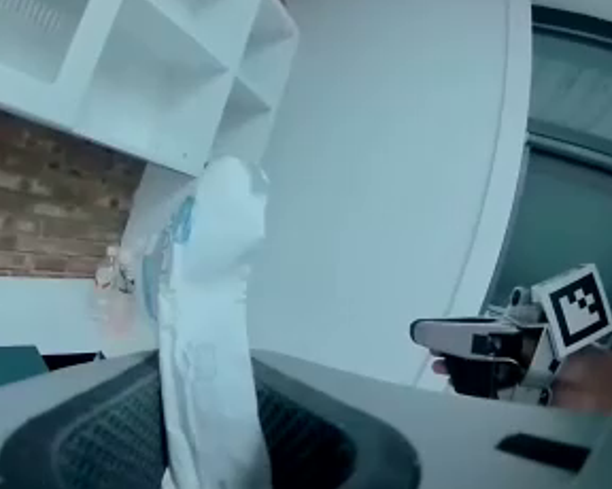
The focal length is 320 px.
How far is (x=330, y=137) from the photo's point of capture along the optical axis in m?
1.33

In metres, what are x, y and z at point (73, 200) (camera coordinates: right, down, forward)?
(-0.678, -0.115, 0.776)

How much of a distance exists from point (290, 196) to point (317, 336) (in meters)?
0.57

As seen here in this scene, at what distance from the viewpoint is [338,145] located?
1314 millimetres

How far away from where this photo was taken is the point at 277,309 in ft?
4.41

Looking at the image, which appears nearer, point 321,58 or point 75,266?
point 75,266

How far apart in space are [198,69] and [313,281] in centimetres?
88.8

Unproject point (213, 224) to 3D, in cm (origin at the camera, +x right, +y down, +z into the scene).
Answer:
(-2.6, -0.5, 8.9)

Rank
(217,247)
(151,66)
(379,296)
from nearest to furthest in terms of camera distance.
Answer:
(217,247)
(151,66)
(379,296)

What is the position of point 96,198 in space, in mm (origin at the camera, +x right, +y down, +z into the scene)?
(-645, -132, 851)

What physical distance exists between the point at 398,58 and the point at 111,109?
1152 mm

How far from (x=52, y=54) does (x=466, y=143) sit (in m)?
1.31

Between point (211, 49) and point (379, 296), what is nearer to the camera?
point (211, 49)

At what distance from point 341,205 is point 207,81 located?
2.314 ft

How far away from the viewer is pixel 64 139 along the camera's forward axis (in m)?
0.68

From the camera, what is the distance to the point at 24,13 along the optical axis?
28.2 centimetres

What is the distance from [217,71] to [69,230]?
0.67 m

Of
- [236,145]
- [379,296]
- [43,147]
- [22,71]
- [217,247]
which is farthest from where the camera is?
[379,296]

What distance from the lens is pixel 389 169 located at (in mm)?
1257

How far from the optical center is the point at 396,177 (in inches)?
49.19

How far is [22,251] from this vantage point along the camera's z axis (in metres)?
0.67

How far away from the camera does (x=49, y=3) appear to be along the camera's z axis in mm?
311

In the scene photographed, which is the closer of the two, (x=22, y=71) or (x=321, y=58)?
(x=22, y=71)
